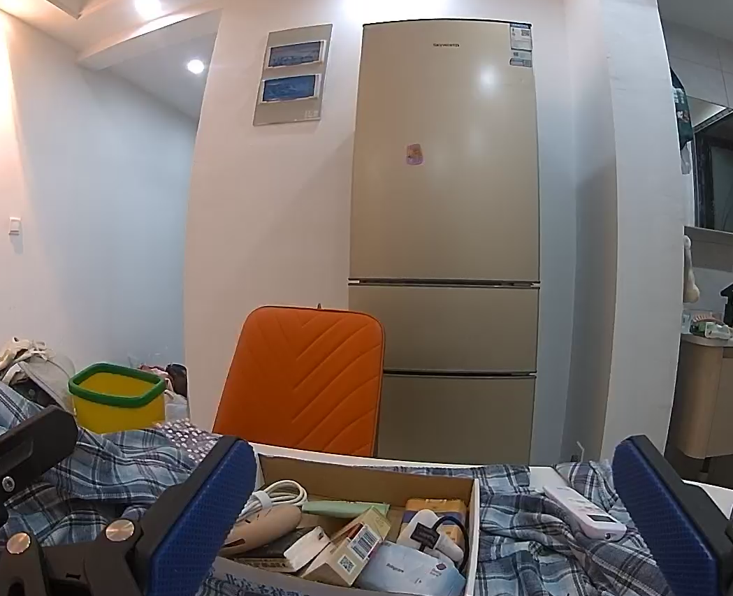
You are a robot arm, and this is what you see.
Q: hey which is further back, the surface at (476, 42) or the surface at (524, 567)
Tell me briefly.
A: the surface at (476, 42)
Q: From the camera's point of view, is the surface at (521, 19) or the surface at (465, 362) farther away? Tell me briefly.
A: The surface at (521, 19).
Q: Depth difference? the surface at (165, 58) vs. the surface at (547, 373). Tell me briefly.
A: Something like 76 cm.
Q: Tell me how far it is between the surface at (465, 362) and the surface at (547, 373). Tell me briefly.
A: It comes to 65 cm.
